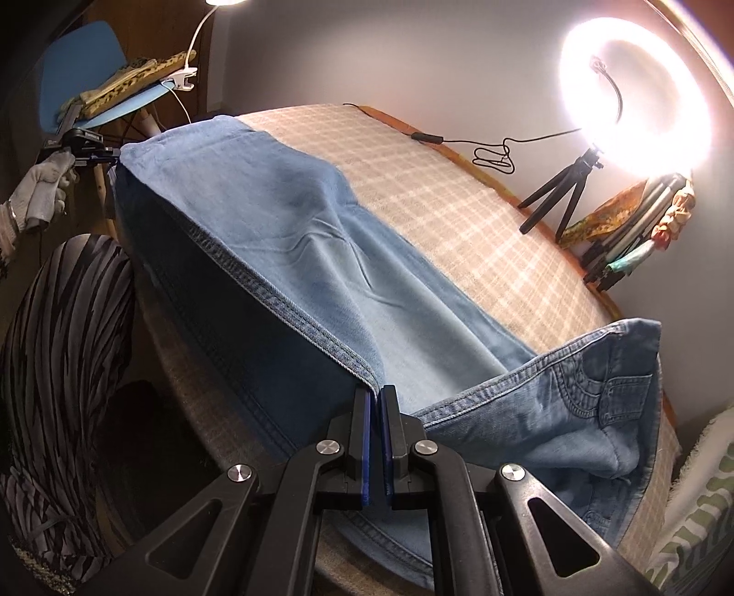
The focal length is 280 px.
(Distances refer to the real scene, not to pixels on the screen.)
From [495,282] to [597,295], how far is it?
0.294 meters

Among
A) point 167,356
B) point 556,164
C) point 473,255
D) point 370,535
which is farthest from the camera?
point 556,164

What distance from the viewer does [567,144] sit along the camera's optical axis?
34.6 centimetres

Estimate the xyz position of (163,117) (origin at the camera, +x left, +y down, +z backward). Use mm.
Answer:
(1075, -1040, -913)

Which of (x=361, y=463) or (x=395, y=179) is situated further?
(x=395, y=179)

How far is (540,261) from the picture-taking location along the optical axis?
1.249 ft

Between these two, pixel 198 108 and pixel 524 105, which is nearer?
pixel 524 105

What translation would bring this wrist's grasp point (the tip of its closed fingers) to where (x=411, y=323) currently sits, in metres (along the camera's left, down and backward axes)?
(-0.034, -0.030, -0.105)

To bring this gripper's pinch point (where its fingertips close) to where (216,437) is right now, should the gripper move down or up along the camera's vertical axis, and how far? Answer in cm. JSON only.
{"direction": "down", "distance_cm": 4.6}

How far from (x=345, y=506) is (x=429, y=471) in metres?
0.025

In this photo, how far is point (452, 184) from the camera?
1.379 ft

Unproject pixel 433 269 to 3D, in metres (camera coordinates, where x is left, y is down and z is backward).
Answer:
(-0.066, -0.047, -0.283)

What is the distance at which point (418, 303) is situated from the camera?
0.791ft

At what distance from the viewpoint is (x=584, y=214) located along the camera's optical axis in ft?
1.291

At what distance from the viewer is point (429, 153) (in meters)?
0.470

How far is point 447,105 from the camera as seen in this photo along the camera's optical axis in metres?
0.465

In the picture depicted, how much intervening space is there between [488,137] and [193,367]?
23.97 inches

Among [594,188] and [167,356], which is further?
[594,188]

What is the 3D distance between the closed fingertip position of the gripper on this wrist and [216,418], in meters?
0.117

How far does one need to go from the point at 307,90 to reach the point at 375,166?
0.599 meters

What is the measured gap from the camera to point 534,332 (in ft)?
0.961

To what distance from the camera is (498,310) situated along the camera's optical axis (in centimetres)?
29.2

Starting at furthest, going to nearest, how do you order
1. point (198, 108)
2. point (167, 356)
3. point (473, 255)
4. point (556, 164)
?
point (198, 108) → point (556, 164) → point (473, 255) → point (167, 356)

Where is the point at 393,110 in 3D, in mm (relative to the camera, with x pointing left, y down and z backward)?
(-61, -495, -555)

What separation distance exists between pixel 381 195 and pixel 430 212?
68 mm

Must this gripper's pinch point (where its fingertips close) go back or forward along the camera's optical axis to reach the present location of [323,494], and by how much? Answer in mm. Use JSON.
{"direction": "back", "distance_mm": 64}

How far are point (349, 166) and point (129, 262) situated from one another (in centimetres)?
30.8
